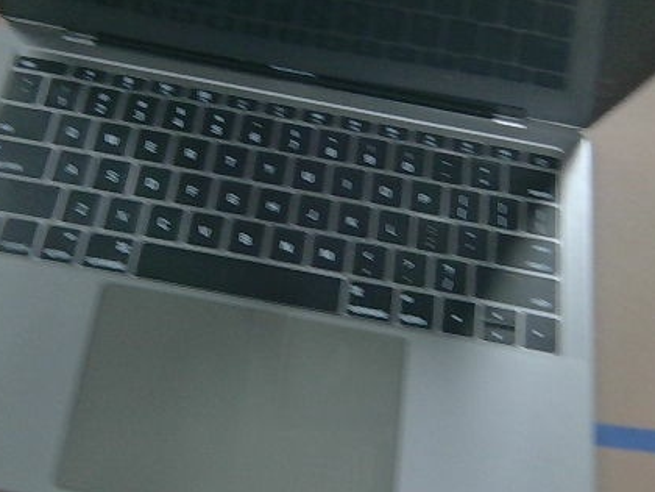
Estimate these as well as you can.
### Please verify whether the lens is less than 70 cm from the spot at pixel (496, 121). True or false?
true

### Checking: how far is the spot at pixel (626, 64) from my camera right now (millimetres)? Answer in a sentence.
The spot at pixel (626, 64) appears at a camera distance of 313 mm.

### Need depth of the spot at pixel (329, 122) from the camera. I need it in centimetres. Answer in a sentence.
The z-distance from the camera to the spot at pixel (329, 122) is 35.8 cm.

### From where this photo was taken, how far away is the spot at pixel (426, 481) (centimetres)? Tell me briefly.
The depth of the spot at pixel (426, 481) is 31.0 cm.

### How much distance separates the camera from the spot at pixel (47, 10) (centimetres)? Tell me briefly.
The spot at pixel (47, 10) sits 33.7 cm from the camera.

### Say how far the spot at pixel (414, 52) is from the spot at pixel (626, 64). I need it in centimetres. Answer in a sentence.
The 3D distance between the spot at pixel (414, 52) and the spot at pixel (626, 64) comes to 9.1 cm.

